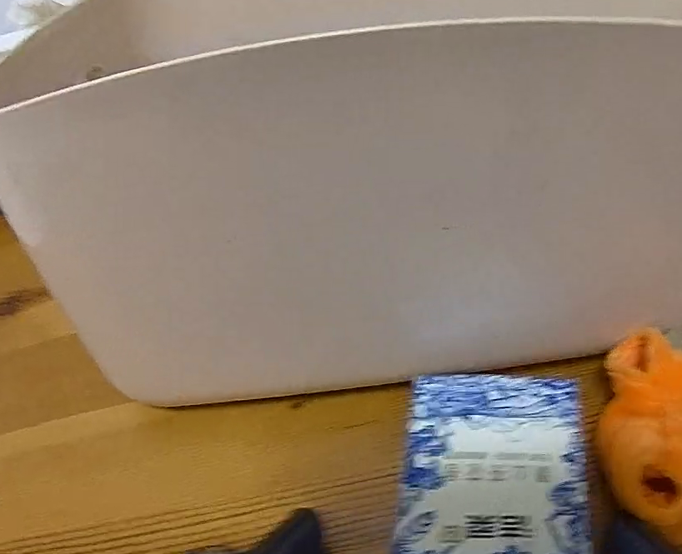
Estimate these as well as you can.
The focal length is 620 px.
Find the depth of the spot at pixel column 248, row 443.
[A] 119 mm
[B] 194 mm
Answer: B
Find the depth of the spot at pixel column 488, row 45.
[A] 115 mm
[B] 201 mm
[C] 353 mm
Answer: A
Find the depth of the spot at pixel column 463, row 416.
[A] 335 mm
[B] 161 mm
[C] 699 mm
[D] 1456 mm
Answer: B
